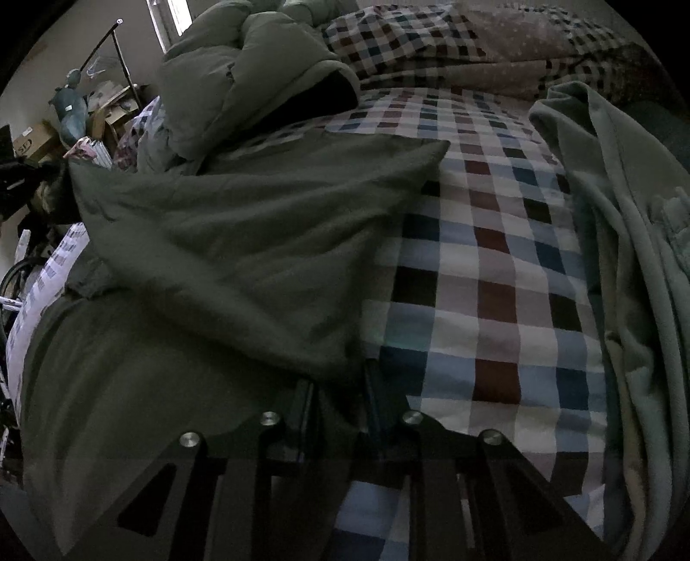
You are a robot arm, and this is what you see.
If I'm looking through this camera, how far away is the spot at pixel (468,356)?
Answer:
116 millimetres
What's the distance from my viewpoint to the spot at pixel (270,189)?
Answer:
173 millimetres
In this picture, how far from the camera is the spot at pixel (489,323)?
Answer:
124 millimetres
